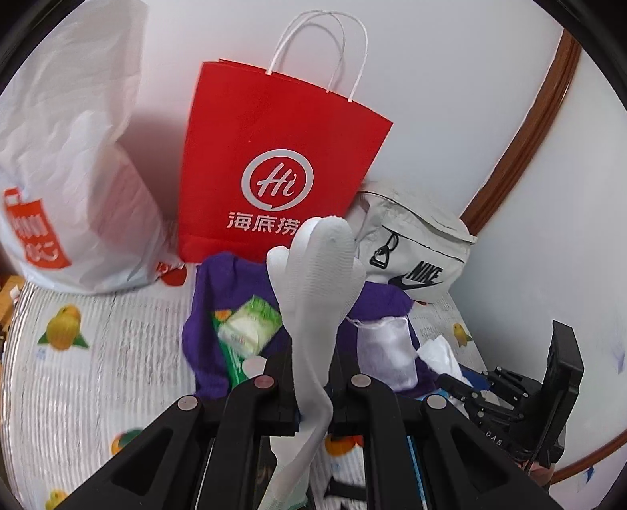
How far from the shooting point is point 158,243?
0.277 meters

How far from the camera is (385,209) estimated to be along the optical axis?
0.373 meters

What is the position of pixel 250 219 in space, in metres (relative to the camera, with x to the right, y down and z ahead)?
(-0.081, -0.046, 0.306)

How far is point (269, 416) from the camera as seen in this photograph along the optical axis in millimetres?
63

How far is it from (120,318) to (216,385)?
0.152 m

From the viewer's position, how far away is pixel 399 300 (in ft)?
1.360

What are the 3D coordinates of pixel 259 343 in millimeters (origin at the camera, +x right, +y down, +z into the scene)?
(-60, 97, 255)

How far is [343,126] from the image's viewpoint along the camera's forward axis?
248 mm

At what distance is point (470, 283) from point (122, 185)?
831 mm

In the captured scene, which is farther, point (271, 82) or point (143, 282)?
point (143, 282)

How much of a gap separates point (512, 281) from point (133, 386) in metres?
0.829

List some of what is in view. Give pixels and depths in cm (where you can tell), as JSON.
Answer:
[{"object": "white plastic bag", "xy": [70, 161]}, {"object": "white glove", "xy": [320, 289], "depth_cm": 6.4}]

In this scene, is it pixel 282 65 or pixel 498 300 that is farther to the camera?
pixel 498 300

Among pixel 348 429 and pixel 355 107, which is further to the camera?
pixel 355 107

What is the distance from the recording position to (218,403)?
0.065 m

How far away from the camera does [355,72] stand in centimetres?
30.0

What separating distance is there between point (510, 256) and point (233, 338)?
2.330 ft

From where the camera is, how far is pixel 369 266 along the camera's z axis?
0.403m
